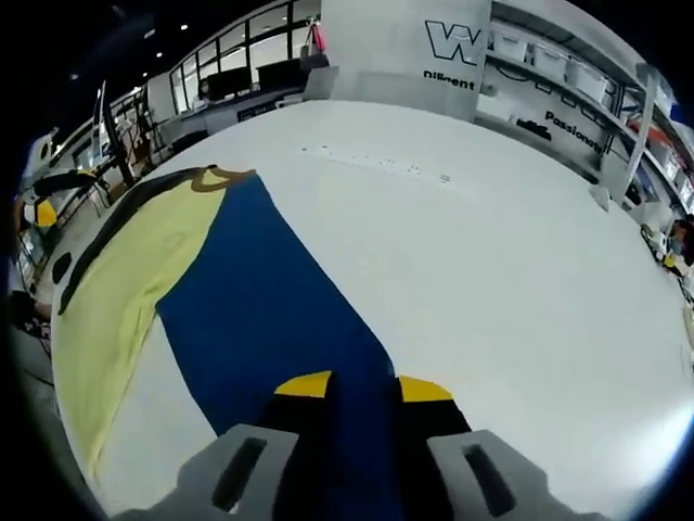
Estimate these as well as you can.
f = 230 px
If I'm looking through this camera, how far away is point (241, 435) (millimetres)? The camera is 51 millimetres from point (241, 435).
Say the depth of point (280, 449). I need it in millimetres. Roughly 49 millimetres.
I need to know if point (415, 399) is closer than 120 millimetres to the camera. Yes.
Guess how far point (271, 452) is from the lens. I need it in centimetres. It's 4.7 centimetres away.
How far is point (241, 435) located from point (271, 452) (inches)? Estimated: 0.5 inches.
